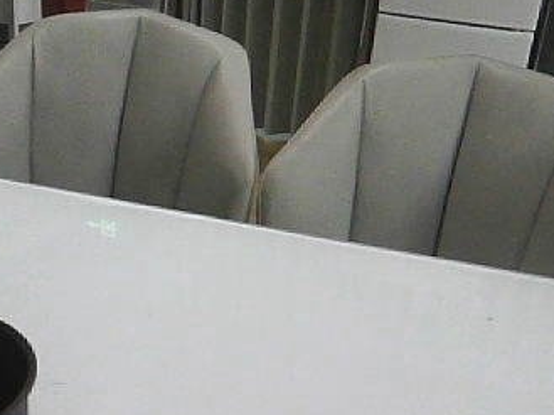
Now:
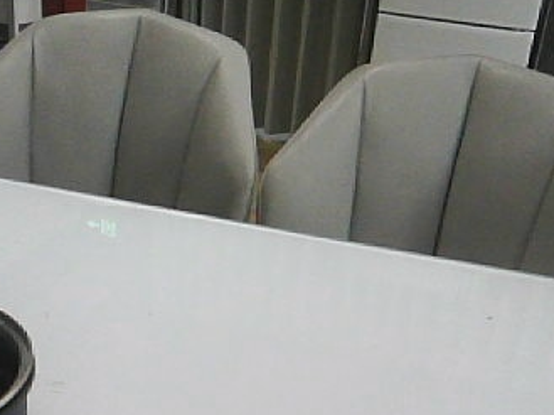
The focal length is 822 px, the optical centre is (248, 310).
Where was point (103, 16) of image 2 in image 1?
[103, 16]
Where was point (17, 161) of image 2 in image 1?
[17, 161]
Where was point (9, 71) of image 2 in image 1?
[8, 71]
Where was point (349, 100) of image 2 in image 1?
[349, 100]
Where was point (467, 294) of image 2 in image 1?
[467, 295]
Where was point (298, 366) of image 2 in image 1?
[299, 367]
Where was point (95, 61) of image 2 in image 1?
[95, 61]
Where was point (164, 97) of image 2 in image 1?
[164, 97]
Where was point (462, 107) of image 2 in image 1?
[462, 107]
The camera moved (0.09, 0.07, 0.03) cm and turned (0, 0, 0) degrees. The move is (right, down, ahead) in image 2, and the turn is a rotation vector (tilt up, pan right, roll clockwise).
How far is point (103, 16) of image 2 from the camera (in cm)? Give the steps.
Same point in image 1: (103, 16)
Lens distortion: small
Corrected for the turn = (103, 16) rotated by (0, 0, 0) degrees = (103, 16)
Disparity in x = 103 - 103 = 0 px, too small to triangulate
Depth by eye: about 122.4 cm
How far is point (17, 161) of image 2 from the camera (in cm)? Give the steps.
Same point in image 1: (17, 161)
Lens distortion: small
Corrected for the turn = (17, 161) rotated by (0, 0, 0) degrees = (17, 161)
Disparity in x = 17 - 17 = 0 px, too small to triangulate
Depth by eye: about 121.7 cm
